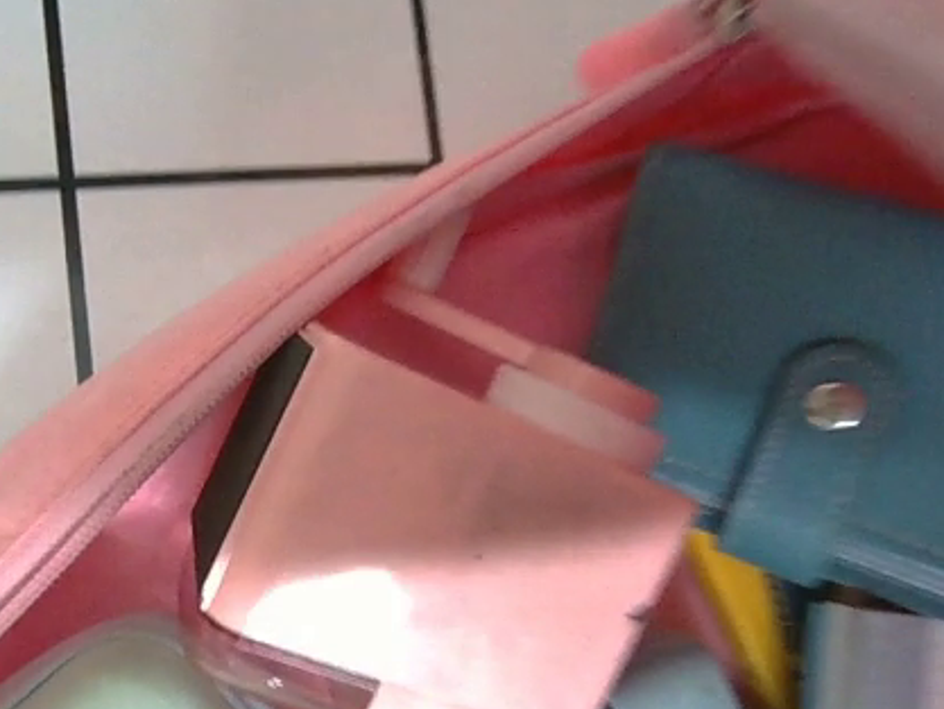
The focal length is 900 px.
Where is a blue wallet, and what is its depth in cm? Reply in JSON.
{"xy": [881, 386], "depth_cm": 18.7}
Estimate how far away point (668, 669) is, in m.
0.188
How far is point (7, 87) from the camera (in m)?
0.228
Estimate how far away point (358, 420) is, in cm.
15.2
